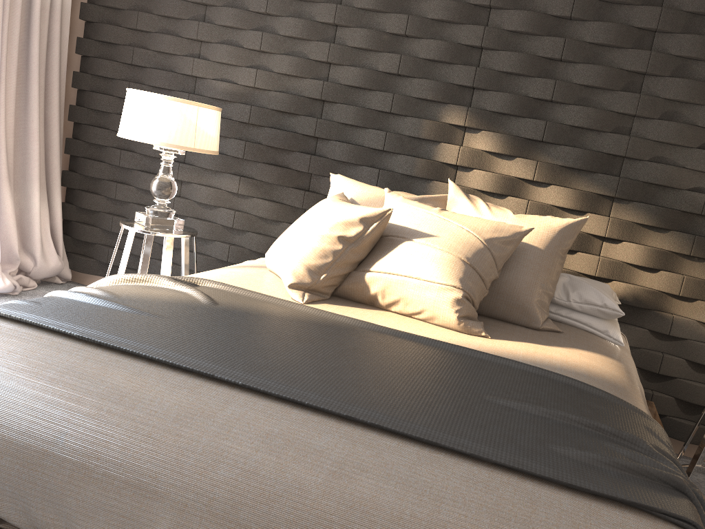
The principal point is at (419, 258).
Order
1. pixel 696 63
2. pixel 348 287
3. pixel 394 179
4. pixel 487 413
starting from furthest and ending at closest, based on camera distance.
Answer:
pixel 394 179
pixel 696 63
pixel 348 287
pixel 487 413

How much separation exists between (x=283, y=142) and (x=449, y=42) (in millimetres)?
1039

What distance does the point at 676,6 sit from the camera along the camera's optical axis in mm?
2820

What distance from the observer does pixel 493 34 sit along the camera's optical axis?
3007mm

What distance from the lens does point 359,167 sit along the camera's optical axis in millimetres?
3267

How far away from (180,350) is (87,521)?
41 cm

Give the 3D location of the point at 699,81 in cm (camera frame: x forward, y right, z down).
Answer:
(280, 130, -82)

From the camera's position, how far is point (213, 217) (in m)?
3.52

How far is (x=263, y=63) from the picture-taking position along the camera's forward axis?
3.36 m

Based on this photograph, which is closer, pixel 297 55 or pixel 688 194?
pixel 688 194

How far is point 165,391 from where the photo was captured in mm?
1304

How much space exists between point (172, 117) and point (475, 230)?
1.52 meters

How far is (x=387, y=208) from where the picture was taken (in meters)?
2.16

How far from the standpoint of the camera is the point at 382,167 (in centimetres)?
325

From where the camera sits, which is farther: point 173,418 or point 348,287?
point 348,287

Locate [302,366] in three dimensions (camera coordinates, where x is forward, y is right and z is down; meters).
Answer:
(1.48, -0.28, 0.26)

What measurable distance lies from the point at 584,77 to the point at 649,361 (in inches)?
56.0

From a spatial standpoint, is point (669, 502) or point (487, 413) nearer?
point (669, 502)

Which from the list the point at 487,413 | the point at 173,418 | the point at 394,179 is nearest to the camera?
the point at 173,418

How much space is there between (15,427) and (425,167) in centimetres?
226

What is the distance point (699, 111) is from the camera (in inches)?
112

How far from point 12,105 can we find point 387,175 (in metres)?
2.08

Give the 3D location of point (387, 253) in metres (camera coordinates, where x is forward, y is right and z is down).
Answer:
(2.20, -0.11, -0.02)
